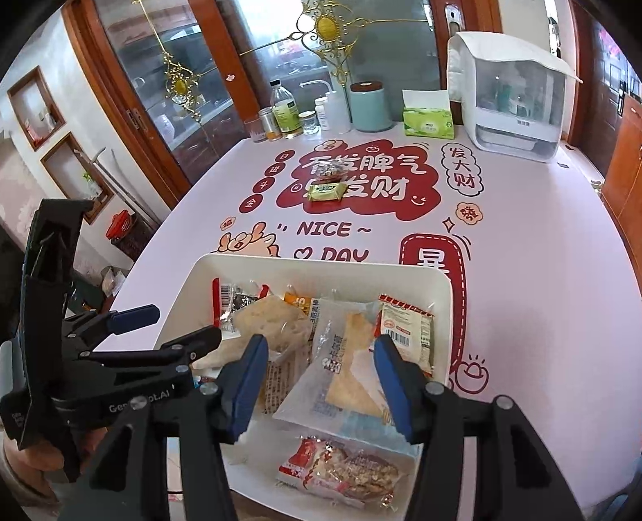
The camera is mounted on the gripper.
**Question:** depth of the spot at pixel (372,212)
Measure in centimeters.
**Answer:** about 40.8 centimeters

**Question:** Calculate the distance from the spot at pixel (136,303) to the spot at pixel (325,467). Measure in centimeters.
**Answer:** about 49.5 centimeters

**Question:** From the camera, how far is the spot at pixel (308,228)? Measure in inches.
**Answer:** about 16.6 inches

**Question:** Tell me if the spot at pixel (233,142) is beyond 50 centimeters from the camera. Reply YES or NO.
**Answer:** YES

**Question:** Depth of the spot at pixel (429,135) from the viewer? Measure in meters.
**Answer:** about 0.531 meters

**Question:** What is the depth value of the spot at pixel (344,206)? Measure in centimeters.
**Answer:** about 43.6 centimeters

